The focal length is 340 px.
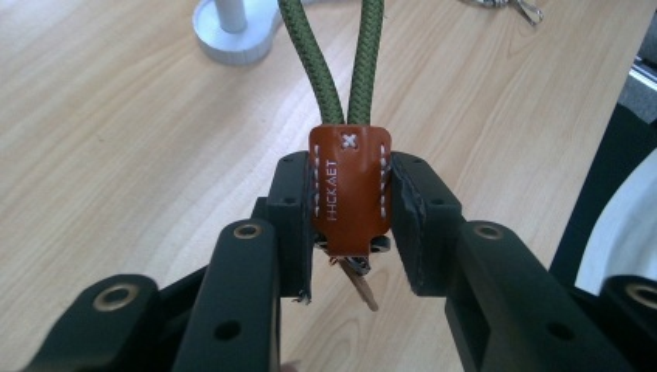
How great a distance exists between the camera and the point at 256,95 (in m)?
0.252

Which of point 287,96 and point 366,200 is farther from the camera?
point 287,96

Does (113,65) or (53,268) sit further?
(113,65)

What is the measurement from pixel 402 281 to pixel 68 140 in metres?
0.243

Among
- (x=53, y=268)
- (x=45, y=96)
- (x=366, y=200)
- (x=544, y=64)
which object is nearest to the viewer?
(x=366, y=200)

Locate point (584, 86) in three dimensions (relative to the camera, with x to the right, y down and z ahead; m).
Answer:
(0.224, -0.088, 0.292)

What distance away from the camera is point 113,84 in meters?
0.241

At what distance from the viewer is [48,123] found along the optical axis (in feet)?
0.745

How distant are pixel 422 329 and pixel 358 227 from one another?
0.150 metres

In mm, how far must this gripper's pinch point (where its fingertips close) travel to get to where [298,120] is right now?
151

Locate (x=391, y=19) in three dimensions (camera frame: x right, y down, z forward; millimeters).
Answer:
(54, -144, 289)

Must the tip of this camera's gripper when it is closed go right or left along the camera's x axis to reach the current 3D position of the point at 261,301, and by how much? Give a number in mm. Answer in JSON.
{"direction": "left", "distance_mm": 21}

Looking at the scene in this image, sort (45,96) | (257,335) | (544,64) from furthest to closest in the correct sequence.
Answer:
(544,64), (45,96), (257,335)

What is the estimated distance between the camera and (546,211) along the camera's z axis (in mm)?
251

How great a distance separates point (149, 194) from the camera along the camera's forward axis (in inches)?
8.70

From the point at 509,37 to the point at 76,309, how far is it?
35.2 cm

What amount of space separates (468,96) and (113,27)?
11.18 inches

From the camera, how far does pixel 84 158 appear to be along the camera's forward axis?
0.223 metres

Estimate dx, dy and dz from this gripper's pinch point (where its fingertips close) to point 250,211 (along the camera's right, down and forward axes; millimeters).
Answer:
(-62, 15, 114)

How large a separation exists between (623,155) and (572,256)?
0.518ft

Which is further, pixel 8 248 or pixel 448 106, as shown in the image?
pixel 448 106

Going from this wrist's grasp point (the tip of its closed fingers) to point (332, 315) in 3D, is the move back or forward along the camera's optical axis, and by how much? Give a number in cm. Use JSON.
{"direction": "forward", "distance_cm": 10.0}

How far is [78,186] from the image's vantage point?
217mm

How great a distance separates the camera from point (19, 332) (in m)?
0.190

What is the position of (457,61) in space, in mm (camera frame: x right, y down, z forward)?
(109, -106, 284)

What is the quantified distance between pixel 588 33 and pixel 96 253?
1.444 feet

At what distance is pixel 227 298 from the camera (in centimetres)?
5.7
